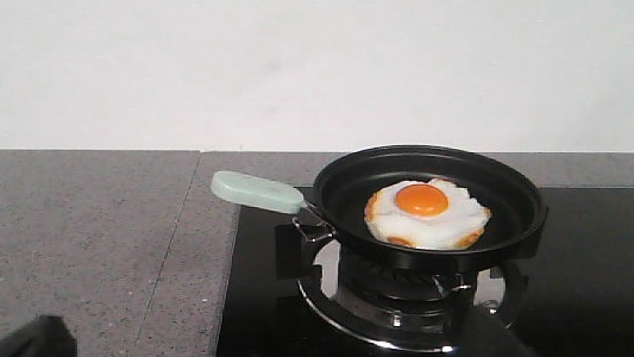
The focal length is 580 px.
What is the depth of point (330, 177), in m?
0.466
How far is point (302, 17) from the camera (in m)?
0.629
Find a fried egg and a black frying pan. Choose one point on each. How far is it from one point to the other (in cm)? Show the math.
Fried egg: at (435, 215), depth ≈ 43.1 cm
Black frying pan: at (345, 183), depth ≈ 48.5 cm
Offset in the image plane ≈ 6.7 cm
Depth offset = 48.5 − 43.1 = 5.4 cm
Distance = √(offset in the image plane² + depth offset²) = √(6.7² + 5.4²) = 8.6 cm
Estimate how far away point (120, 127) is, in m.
0.703
